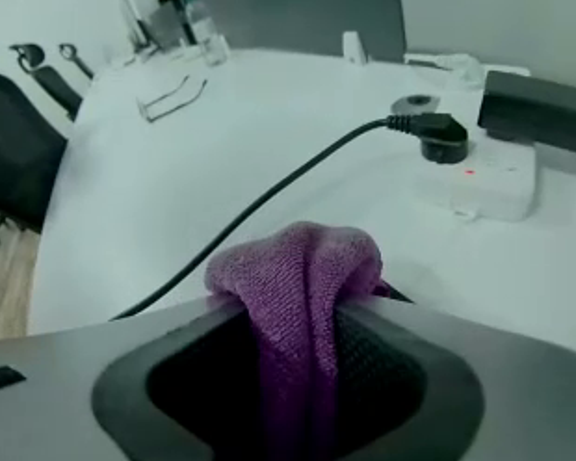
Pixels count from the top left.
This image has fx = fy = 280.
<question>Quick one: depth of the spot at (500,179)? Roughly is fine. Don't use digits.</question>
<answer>Sixteen centimetres</answer>
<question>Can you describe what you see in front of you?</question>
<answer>I see a purple cloth at my gripper above a white table, with a black cable plugged into a white power socket, a pair of glasses and some other items on the table, and black chairs to the left.</answer>
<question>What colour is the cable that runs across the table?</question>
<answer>The cable is black.</answer>
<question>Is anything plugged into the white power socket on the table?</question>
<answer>Yes, a black plug is plugged into it.</answer>
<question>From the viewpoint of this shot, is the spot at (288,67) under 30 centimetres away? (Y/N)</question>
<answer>N</answer>
